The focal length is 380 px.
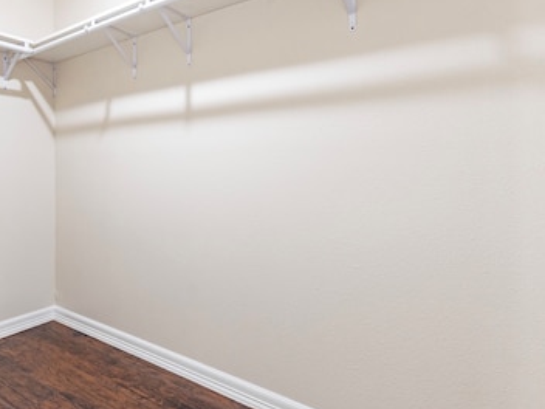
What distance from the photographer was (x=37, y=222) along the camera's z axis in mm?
2380

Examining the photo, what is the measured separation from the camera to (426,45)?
1389mm

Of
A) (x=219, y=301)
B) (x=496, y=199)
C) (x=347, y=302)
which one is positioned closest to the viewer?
(x=496, y=199)

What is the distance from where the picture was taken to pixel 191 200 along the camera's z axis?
74.7 inches

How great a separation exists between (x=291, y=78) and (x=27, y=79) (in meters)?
1.82

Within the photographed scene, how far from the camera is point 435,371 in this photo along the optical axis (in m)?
1.46

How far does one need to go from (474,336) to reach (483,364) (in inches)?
3.3

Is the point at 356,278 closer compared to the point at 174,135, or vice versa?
the point at 356,278

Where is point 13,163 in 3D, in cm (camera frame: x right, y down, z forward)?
(-167, -26, 219)

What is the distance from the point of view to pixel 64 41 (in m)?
1.85

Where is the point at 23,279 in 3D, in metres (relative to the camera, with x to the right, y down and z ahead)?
(-1.65, 0.50, 2.32)

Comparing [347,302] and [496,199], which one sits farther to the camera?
[347,302]

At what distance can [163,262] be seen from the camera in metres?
2.02

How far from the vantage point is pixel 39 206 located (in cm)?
238

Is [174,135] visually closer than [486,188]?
No

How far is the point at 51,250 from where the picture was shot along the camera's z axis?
8.17 feet

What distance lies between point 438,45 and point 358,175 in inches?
19.8

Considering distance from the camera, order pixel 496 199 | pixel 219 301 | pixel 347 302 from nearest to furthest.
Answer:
pixel 496 199 < pixel 347 302 < pixel 219 301

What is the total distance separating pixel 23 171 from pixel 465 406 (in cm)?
252

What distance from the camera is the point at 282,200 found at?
65.3 inches

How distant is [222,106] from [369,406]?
1.34 metres

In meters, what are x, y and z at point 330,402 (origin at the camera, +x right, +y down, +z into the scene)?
(0.20, 0.76, 1.64)

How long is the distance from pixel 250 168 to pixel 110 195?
1001mm
